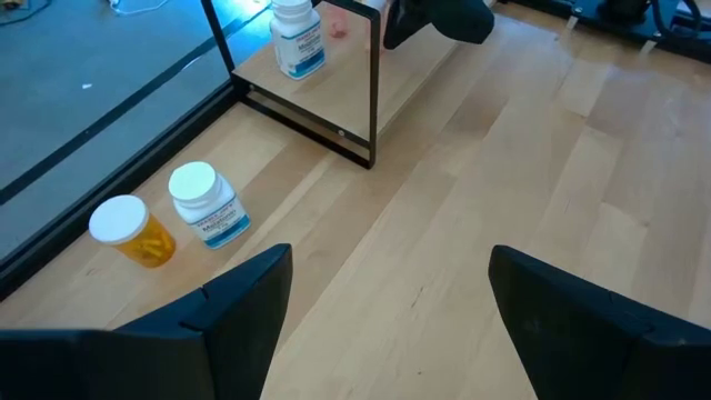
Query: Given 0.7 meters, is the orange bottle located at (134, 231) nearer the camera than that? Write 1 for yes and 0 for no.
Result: 1
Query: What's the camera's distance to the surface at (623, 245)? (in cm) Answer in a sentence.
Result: From the lens, the surface at (623, 245) is about 35.2 centimeters away.
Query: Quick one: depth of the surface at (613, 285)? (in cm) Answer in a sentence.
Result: In camera coordinates, the surface at (613, 285) has a depth of 33.0 centimeters.
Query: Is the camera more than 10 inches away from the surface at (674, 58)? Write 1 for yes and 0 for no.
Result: 1
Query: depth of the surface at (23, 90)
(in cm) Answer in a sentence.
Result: Measured from the camera, the surface at (23, 90) is 166.4 centimeters away.
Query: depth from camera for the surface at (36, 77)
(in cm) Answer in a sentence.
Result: The depth of the surface at (36, 77) is 170.9 centimeters.
